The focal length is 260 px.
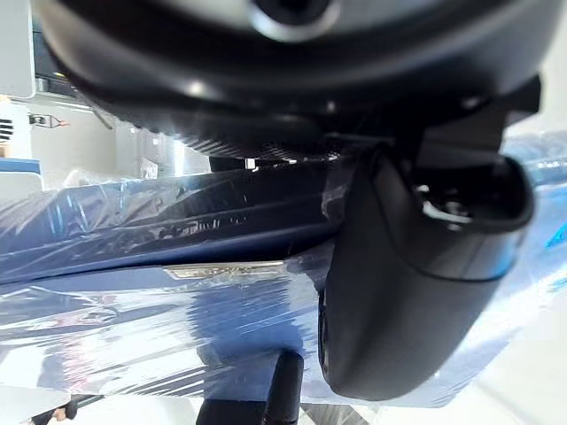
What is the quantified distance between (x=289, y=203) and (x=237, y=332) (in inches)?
2.46

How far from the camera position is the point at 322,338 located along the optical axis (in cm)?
9.7

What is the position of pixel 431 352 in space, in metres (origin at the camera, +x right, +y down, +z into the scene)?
(0.031, 0.029, 0.061)

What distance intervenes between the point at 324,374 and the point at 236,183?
7.9 centimetres

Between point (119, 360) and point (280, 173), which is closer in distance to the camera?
point (280, 173)

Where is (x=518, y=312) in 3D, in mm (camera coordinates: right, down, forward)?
(93, 36, 110)

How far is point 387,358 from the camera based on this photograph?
0.222 feet

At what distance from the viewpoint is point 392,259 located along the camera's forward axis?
0.169ft

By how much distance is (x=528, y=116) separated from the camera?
0.05m

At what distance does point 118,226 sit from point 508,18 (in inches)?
3.97

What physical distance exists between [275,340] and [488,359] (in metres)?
0.12

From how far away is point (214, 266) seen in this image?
0.263ft

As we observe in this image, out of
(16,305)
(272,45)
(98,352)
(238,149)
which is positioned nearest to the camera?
(272,45)

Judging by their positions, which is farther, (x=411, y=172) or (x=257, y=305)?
(x=257, y=305)

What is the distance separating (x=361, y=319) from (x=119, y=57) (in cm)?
7.3

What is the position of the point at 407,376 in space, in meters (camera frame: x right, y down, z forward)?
(0.030, 0.040, 0.070)

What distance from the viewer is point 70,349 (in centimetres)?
11.8

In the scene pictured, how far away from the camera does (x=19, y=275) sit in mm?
84

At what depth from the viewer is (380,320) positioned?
0.06 m

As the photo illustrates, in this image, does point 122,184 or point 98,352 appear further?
point 98,352

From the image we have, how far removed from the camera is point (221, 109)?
0.169 feet

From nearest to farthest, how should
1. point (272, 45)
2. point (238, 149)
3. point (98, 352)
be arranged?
point (272, 45)
point (238, 149)
point (98, 352)
